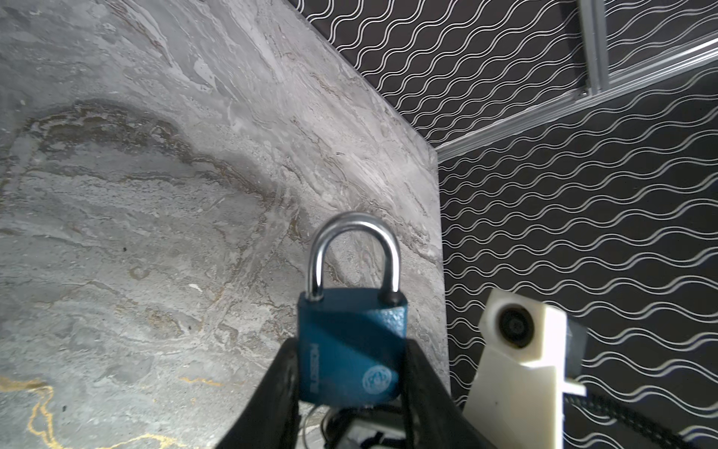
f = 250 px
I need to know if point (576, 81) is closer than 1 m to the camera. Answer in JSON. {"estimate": true}
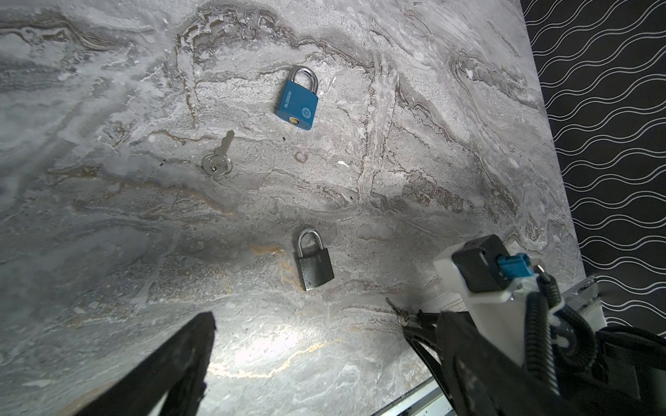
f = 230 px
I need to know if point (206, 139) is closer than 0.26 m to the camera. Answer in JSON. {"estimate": true}
